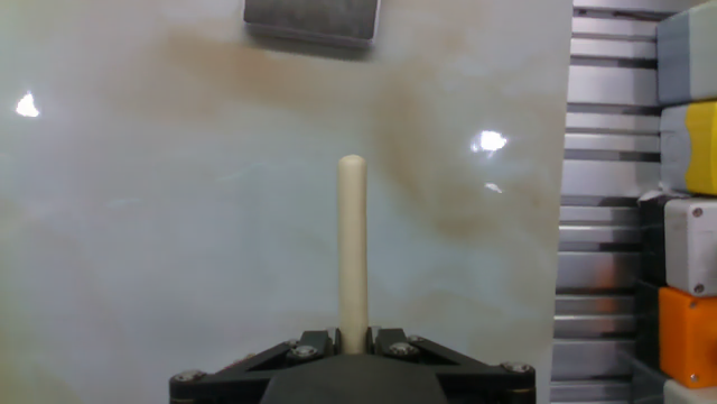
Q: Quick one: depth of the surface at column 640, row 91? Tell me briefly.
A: Approximately 43.6 centimetres.
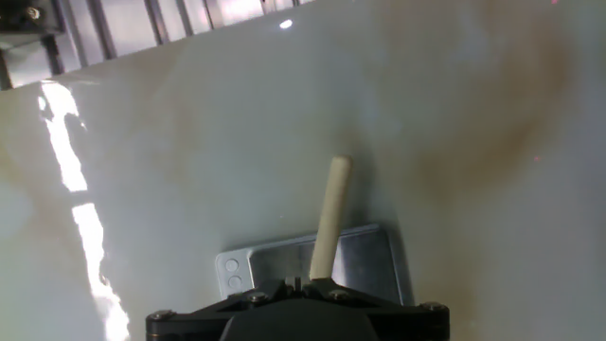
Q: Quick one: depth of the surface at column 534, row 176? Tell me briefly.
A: Approximately 30.8 centimetres.
